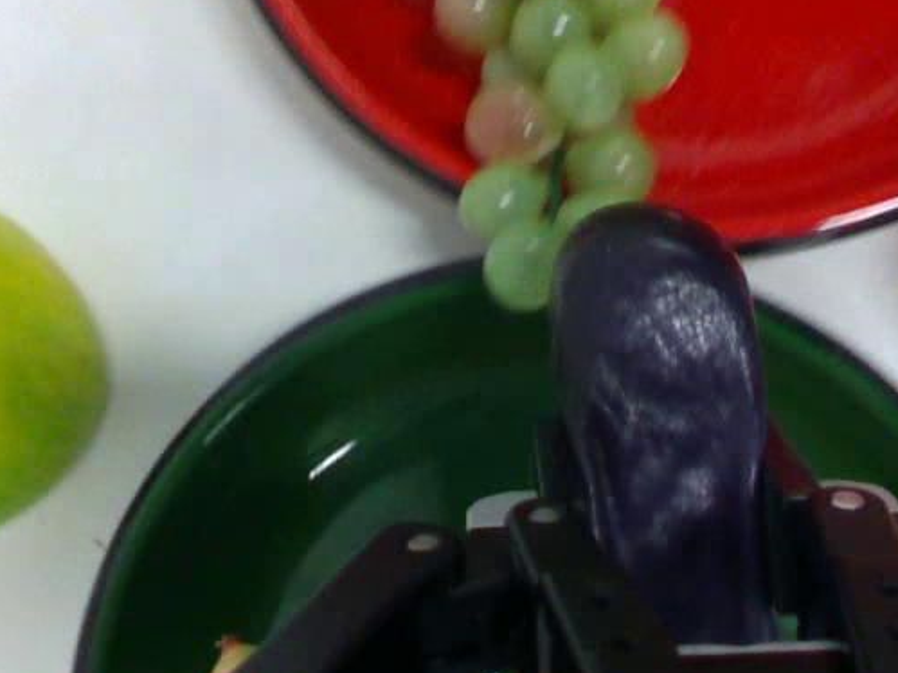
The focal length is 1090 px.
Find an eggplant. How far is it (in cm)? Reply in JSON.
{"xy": [654, 324], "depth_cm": 17.0}
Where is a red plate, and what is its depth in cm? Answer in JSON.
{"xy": [870, 72], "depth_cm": 26.6}
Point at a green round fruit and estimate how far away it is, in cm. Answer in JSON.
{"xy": [6, 375], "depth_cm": 21.8}
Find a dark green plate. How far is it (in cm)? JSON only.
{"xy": [391, 411], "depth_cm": 26.6}
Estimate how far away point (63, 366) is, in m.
0.233
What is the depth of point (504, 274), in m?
0.226
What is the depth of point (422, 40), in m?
0.268
